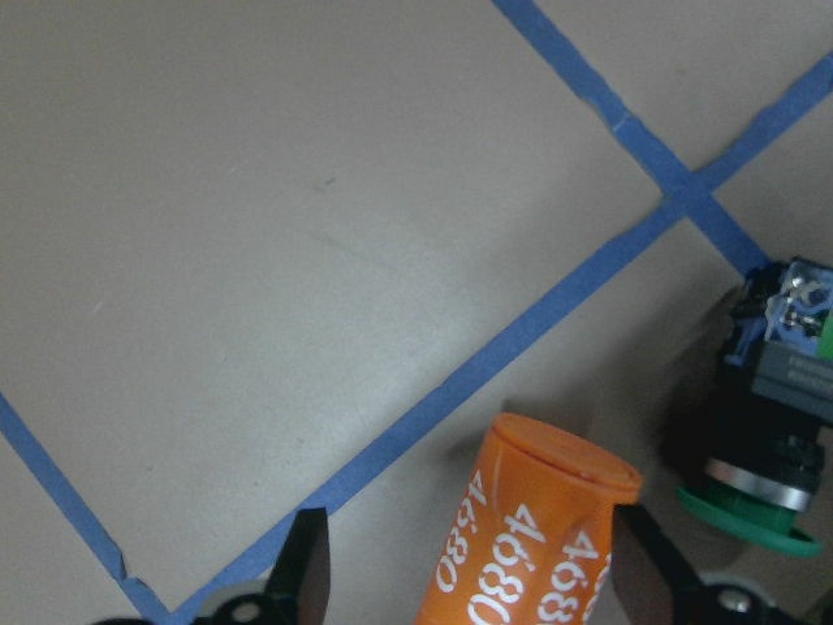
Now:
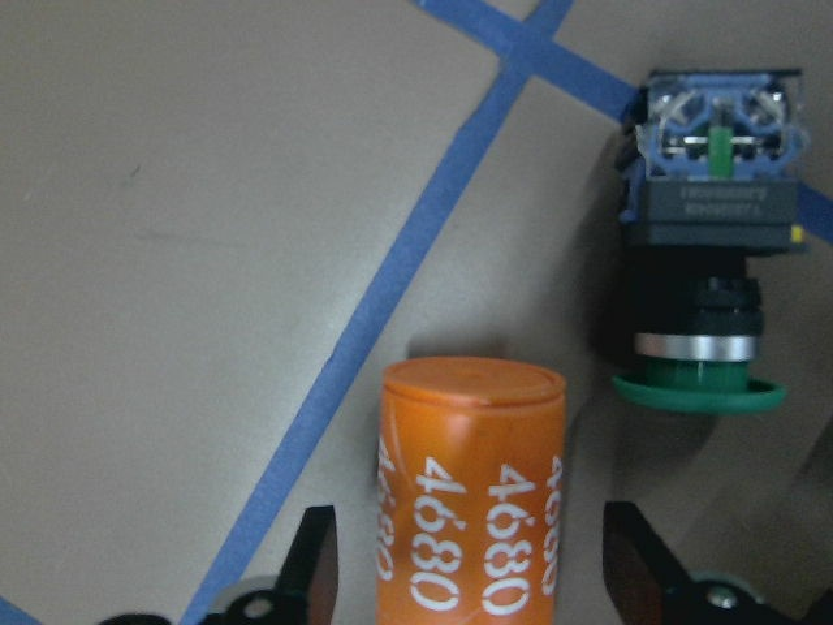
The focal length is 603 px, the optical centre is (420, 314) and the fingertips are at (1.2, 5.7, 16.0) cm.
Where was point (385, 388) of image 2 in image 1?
[494, 432]
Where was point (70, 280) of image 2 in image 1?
[242, 250]
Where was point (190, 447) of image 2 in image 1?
[293, 422]
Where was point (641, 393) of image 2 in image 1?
[698, 507]
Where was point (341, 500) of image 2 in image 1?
[403, 509]
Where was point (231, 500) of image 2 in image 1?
[310, 478]
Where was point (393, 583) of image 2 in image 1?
[451, 596]
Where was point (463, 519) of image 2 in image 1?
[534, 564]
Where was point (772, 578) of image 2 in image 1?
out of view
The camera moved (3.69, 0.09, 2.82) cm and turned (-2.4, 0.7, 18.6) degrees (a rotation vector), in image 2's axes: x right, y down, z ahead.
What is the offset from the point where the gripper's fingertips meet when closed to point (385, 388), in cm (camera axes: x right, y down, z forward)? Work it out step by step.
Match in image 1: (494, 432)
Lens distortion: small
Without the rotation = (494, 432) rotated by (2.4, -0.7, -18.6) degrees = (516, 378)
Shift in x = 516 − 385 = 131 px
Pixels from centre = 516 − 420 = 96 px
Depth = (focal length × move right − pixels from centre × move ahead) ÷ shift = (603 × 3.69 − 96 × 2.82) ÷ 131 = (2225.07 − 270.72) ÷ 131 = 1954.35 ÷ 131 = 14.9 cm
Right of the camera = (x − centre x) × depth ÷ focal length = (385 − 420) × 14.9 ÷ 603 = -0.9 cm
Down from the camera = (y − centre y) × depth ÷ focal length = (388 − 314) × 14.9 ÷ 603 = 1.8 cm
From the fingertips = (right, down, depth) − fingertips = (-0.9, 1.8, 14.9) − (1.2, 5.7, 16.0) = (-2.1, -3.9, -1.1) cm
Is that point where the fingertips would close? no
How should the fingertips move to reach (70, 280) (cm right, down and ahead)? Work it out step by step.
Match in image 1: (242, 250)
Lens distortion: small
Without the rotation = (242, 250) rotated by (2.4, -0.7, -18.6) degrees = (218, 286)
Shift in x = 218 − 70 = 148 px
Pixels from centre = 218 − 420 = -202 px
Depth = (focal length × move right − pixels from centre × move ahead) ÷ shift = (603 × 3.69 − (-202) × 2.82) ÷ 148 = (2225.07 − (-569.64)) ÷ 148 = 2794.71 ÷ 148 = 18.9 cm
Right of the camera = (x − centre x) × depth ÷ focal length = (70 − 420) × 18.9 ÷ 603 = -11.0 cm
Down from the camera = (y − centre y) × depth ÷ focal length = (280 − 314) × 18.9 ÷ 603 = -1.1 cm
From the fingertips = (right, down, depth) − fingertips = (-11.0, -1.1, 18.9) − (1.2, 5.7, 16.0) = (-12.2, -6.8, 2.9) cm
Is that point where the fingertips would close? no
